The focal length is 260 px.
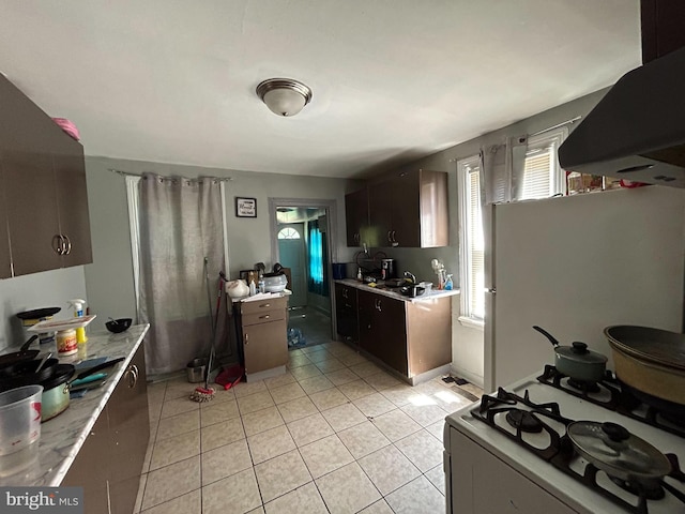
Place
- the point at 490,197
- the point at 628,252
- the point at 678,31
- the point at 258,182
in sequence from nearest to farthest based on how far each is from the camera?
the point at 678,31 < the point at 628,252 < the point at 490,197 < the point at 258,182

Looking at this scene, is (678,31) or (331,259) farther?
(331,259)

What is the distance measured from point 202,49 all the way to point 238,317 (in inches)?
96.5

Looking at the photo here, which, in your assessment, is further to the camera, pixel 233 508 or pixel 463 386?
pixel 463 386

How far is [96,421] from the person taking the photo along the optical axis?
1037mm

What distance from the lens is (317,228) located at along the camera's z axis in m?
4.99

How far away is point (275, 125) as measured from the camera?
2055 mm

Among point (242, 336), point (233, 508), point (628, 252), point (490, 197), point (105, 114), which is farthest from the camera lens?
point (242, 336)

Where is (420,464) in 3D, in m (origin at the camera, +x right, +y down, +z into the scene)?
(0.51, 1.36, 1.72)

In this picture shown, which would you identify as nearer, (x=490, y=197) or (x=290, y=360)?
(x=490, y=197)

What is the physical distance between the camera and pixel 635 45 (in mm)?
1278

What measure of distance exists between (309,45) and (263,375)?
292 cm

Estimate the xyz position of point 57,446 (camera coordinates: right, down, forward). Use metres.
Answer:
(-0.89, 0.59, 0.82)

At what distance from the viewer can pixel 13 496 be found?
2.22 ft

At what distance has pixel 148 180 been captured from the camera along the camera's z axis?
9.12 feet

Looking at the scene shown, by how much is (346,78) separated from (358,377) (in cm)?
270

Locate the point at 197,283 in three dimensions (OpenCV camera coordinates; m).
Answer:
(-1.69, 0.31, 3.05)

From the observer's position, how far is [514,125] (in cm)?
218

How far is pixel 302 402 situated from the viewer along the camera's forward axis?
96.3 inches

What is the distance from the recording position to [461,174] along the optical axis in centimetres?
265

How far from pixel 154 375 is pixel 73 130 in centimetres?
249

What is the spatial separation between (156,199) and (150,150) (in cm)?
54

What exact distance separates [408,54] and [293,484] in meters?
2.48
